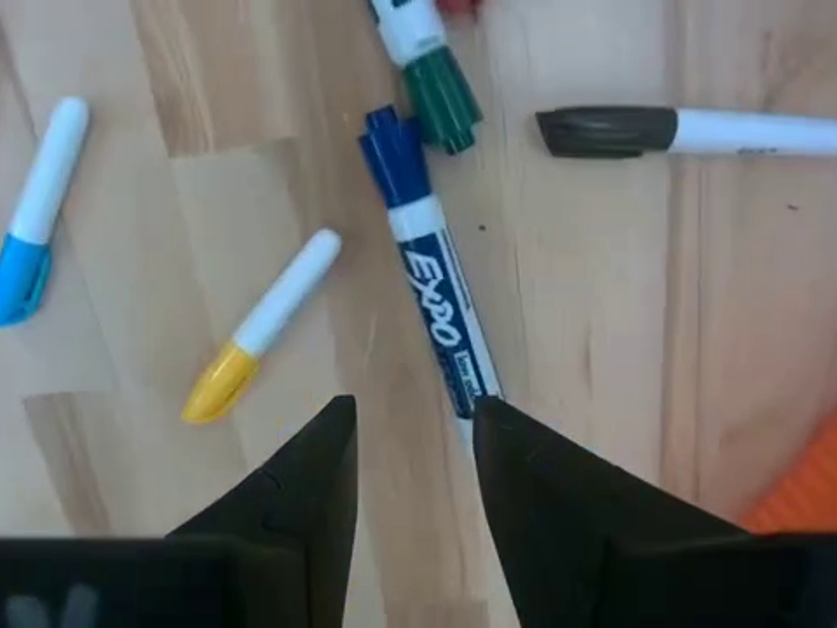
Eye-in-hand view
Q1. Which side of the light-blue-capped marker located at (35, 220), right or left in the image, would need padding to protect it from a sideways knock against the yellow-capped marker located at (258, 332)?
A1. right

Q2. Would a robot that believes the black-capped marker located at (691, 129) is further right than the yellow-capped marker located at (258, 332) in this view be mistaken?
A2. no

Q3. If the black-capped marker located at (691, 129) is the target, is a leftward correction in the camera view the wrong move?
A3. yes

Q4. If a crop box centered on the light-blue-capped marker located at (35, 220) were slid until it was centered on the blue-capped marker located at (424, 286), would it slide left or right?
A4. right

